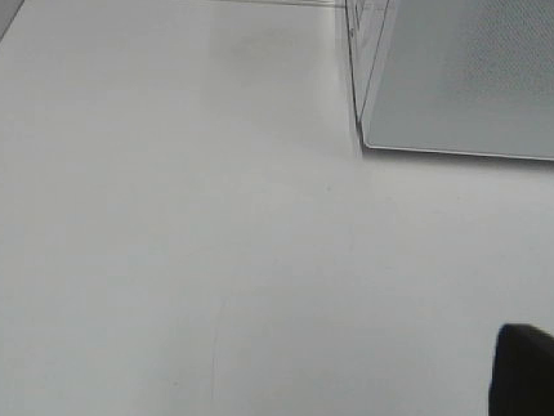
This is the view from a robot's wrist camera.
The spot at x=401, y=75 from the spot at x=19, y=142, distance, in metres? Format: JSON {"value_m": 0.313}
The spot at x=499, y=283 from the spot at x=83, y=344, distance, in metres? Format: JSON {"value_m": 0.288}
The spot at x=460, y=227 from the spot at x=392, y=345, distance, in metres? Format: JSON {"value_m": 0.124}
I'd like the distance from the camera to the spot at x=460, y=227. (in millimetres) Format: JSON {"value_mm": 496}
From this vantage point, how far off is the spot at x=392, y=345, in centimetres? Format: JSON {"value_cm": 42.0}
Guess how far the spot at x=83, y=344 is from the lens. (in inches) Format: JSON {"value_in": 15.7}
